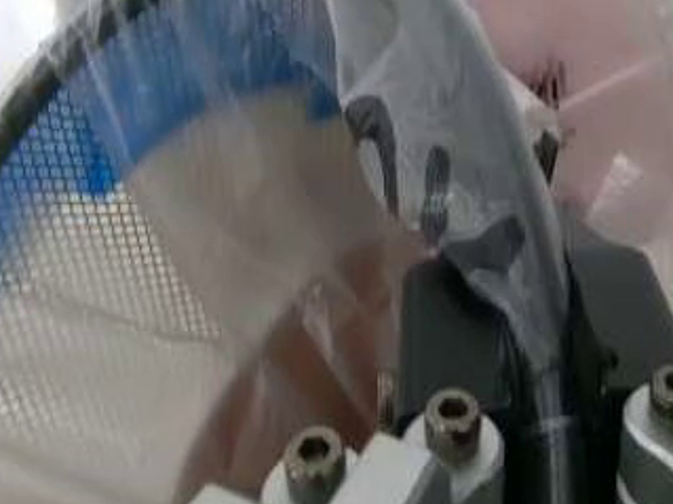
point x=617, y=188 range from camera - 36.1 cm
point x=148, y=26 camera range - 18.6 cm
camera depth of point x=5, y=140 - 21.5 cm
